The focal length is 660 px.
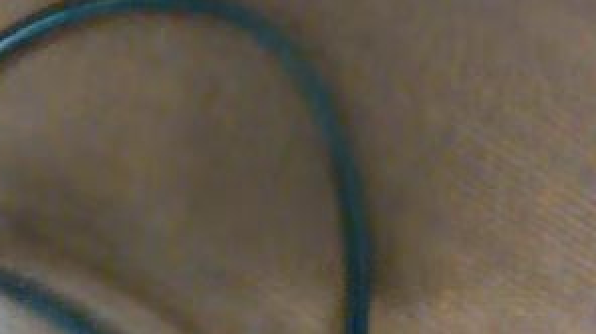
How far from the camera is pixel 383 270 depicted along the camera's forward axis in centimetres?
15.2

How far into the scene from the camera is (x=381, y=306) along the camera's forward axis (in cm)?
15.0

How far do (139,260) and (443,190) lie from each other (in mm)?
75

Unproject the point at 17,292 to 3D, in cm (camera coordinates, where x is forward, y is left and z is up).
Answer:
(16.1, 6.8, -3.1)

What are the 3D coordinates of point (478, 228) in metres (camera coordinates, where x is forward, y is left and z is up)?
(0.151, -0.042, -0.014)

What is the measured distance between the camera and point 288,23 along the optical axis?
0.549ft

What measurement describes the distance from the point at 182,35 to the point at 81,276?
66mm

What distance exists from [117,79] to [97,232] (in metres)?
0.040

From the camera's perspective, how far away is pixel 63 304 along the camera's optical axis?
0.159m

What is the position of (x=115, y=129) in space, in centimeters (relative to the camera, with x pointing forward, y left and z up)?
(16.7, 4.6, 0.9)

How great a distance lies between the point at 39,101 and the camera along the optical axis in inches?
6.74

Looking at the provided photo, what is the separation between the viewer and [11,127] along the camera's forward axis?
0.559 feet

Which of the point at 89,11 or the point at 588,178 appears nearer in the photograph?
the point at 588,178

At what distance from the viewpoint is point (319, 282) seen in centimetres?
15.3

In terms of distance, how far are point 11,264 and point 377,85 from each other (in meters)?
0.101

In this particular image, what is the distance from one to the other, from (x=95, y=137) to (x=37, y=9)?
41 mm

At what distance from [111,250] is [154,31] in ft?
0.188

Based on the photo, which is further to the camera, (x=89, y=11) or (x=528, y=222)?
(x=89, y=11)

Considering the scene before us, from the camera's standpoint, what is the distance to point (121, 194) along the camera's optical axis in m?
0.163

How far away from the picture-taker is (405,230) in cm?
15.3
